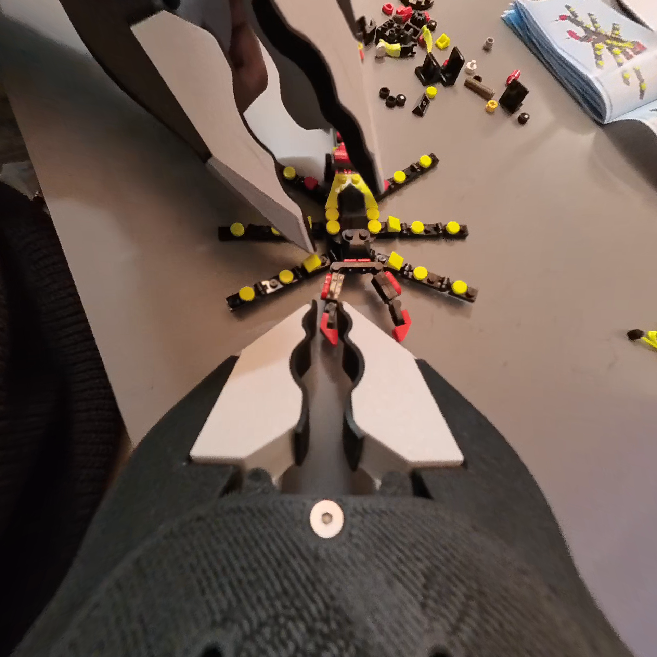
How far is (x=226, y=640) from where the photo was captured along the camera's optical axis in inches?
1.48

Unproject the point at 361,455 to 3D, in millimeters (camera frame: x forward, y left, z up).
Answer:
(73, -9, -34)

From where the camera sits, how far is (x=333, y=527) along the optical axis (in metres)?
0.052

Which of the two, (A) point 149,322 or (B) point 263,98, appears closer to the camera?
(A) point 149,322

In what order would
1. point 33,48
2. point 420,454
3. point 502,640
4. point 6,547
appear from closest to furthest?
point 502,640 < point 420,454 < point 6,547 < point 33,48

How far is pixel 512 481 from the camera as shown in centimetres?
6.0

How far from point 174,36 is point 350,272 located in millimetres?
116

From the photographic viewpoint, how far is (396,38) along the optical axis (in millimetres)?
218

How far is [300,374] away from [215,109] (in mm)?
109

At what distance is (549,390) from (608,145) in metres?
0.210

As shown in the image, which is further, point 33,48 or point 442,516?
point 33,48

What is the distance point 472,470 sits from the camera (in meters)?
0.062

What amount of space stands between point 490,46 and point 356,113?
0.207 m

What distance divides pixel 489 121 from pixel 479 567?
0.922 ft

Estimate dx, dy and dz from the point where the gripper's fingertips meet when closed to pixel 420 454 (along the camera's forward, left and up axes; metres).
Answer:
(-0.088, -0.022, -0.044)

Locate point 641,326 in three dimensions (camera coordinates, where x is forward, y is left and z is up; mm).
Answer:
(181, -205, 1)

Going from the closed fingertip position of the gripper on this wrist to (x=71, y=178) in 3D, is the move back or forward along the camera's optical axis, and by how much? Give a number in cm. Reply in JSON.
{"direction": "forward", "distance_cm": 1.9}

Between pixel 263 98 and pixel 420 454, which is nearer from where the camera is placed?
pixel 420 454

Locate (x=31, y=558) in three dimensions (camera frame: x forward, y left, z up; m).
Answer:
(0.123, 0.132, -0.103)

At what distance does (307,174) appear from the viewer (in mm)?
188

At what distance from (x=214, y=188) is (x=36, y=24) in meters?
0.186

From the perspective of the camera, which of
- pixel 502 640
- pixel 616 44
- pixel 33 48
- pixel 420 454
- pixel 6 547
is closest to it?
pixel 502 640

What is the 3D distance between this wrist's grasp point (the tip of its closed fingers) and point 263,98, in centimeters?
16.7

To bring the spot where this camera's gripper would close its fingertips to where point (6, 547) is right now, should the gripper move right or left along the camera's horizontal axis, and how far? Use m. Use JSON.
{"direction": "left", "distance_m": 0.133}

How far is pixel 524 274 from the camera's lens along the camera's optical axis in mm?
184

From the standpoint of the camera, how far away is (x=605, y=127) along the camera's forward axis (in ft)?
0.733

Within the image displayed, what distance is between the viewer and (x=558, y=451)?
0.513 feet
